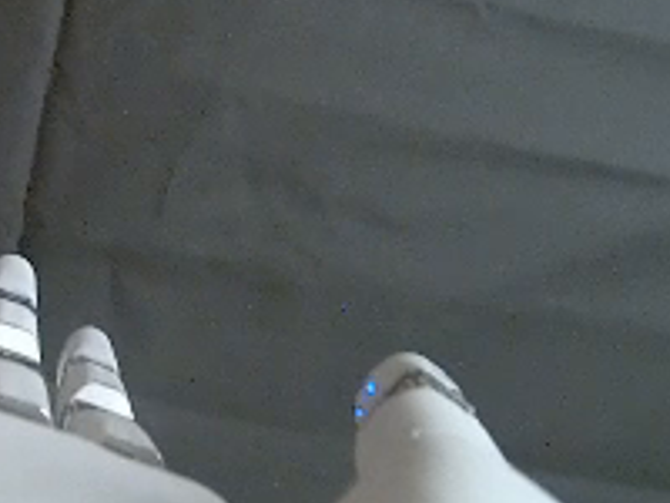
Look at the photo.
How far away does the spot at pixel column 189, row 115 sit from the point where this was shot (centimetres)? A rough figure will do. 50 cm
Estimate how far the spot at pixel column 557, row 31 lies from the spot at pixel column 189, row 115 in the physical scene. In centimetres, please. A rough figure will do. 26 cm
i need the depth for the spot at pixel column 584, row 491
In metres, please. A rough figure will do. 0.60 m
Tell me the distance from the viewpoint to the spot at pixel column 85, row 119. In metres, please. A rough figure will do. 0.47 m
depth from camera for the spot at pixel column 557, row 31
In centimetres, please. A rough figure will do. 59 cm
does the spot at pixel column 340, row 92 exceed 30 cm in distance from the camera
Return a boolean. true
